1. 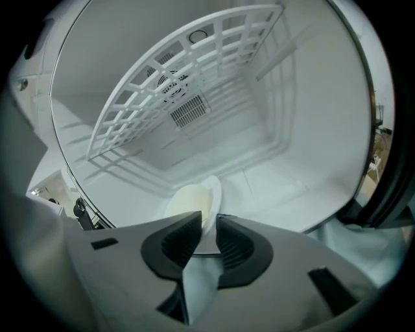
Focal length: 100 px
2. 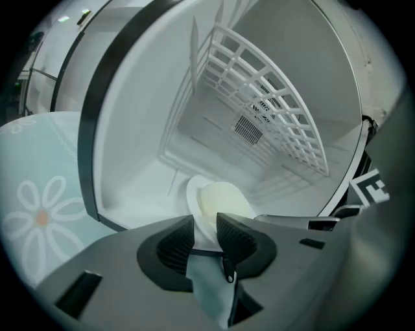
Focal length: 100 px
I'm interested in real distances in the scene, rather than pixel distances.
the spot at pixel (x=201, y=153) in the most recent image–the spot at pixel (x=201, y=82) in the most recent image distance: 16.6 centimetres
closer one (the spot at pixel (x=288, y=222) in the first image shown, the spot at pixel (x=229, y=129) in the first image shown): the spot at pixel (x=288, y=222) in the first image shown
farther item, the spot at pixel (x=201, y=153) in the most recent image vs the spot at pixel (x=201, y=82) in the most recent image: the spot at pixel (x=201, y=153) in the most recent image
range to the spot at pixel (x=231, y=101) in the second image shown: 20.6 centimetres
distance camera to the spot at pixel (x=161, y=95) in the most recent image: 7.4 centimetres
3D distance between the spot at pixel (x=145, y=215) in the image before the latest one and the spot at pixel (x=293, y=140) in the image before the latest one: 35.3 centimetres
